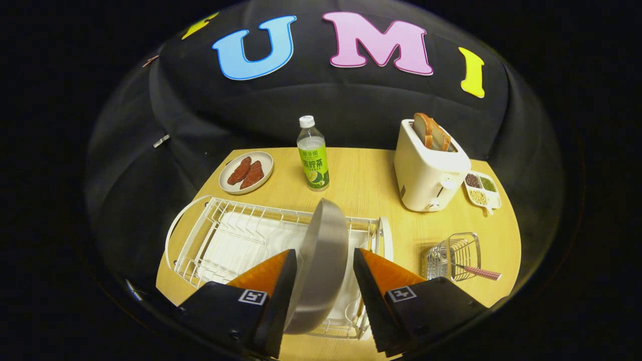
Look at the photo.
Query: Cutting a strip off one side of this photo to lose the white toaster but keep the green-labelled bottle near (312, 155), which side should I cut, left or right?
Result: Right
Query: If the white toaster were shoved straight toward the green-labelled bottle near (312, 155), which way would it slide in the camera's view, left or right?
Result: Left
